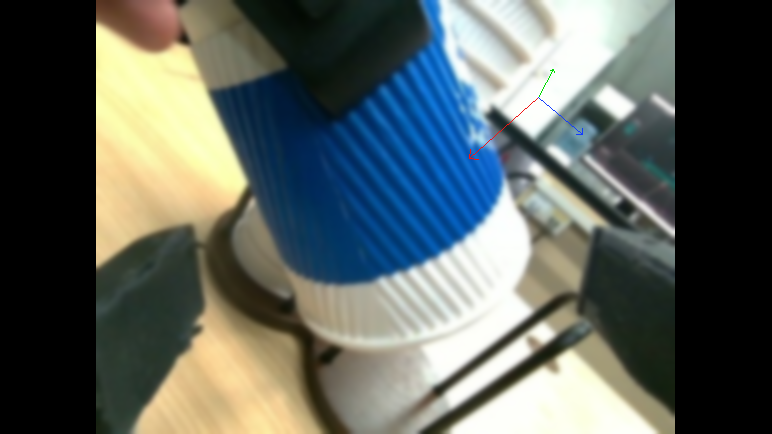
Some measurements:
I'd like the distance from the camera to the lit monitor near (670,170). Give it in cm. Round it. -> Estimated at 166 cm.
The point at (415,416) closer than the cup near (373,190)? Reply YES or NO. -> NO
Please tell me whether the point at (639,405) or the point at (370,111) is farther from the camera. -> That's the point at (639,405).
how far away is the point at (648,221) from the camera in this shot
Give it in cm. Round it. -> That's 172 cm.
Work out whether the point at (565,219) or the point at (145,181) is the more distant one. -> That would be the point at (565,219).
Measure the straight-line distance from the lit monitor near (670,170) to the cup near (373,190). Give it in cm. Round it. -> I get 197 cm.
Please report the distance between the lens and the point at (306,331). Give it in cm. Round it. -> The point at (306,331) sits about 24 cm away.
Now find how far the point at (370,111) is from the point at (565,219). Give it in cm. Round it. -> 158 cm or so.
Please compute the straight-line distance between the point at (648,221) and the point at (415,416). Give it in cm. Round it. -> Close to 183 cm.
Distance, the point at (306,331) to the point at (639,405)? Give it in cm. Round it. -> Around 172 cm, point to point.
